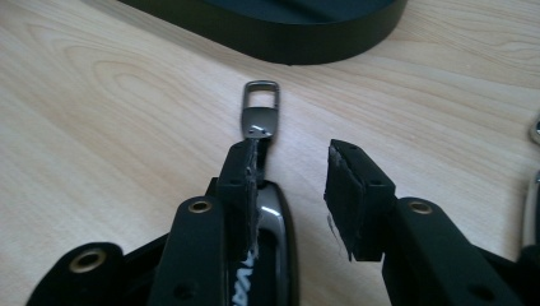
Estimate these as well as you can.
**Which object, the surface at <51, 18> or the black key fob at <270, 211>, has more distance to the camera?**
The surface at <51, 18>.

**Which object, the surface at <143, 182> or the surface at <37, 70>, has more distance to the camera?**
The surface at <37, 70>.

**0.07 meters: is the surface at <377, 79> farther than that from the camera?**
Yes.

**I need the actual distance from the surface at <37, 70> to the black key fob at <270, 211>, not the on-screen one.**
0.187 meters.

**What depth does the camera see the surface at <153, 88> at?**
0.172 meters.

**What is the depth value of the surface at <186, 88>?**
0.170 meters.

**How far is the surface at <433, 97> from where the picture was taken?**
0.159 meters.

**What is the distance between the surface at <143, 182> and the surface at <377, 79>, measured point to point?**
0.145 meters.

